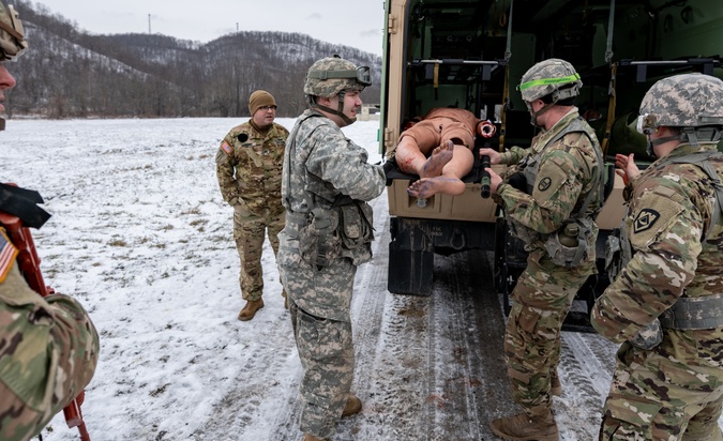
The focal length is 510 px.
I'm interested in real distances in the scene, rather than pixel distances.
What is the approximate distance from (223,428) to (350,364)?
86cm

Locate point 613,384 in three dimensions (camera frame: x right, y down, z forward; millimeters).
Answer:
(987, 654, 2077)

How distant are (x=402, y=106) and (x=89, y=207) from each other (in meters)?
6.34

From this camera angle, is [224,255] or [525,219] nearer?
[525,219]

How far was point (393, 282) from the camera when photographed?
3.93 metres

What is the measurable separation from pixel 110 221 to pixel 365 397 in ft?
18.3

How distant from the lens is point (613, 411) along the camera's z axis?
1.99 m

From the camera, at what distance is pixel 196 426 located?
273 centimetres

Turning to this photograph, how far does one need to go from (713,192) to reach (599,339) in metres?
2.43

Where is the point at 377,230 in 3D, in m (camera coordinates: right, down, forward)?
(0.19, 0.15, 6.92)

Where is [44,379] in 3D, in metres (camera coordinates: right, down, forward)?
(-0.59, 0.30, 0.89)

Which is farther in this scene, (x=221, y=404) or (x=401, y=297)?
(x=401, y=297)

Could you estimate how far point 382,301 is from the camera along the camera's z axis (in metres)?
4.59

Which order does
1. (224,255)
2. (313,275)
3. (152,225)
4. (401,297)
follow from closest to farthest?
(313,275), (401,297), (224,255), (152,225)

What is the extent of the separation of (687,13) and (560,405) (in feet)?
11.4

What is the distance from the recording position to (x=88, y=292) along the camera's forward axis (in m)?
4.50

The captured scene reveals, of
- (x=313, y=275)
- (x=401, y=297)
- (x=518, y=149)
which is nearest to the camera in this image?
(x=313, y=275)

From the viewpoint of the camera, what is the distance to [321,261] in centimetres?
245

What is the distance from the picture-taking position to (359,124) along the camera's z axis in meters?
31.9

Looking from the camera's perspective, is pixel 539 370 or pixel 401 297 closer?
pixel 539 370

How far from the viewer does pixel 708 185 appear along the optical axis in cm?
190

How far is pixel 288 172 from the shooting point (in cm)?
253

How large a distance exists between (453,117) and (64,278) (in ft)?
12.9
